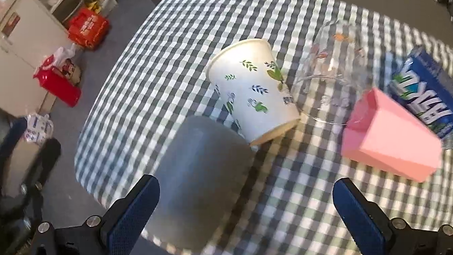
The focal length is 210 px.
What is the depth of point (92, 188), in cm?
22.0
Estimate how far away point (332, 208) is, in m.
0.18
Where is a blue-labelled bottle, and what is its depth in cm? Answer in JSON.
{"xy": [420, 86], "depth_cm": 15.3}
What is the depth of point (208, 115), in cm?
23.5
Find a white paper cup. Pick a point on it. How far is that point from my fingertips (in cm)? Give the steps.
Where the fingertips would meet: at (248, 174), depth ~ 12.9 cm
White paper cup: at (244, 72), depth ~ 17.3 cm
Forward = object depth - fingertip depth = 17.3 - 12.9 = 4.4 cm
Right of the fingertips ~ -0.3 cm
Down from the fingertips ~ -7.4 cm
Distance = sqrt(forward**2 + right**2 + down**2) = sqrt(4.4**2 + (-0.3)**2 + (-7.4)**2) = 8.6 cm
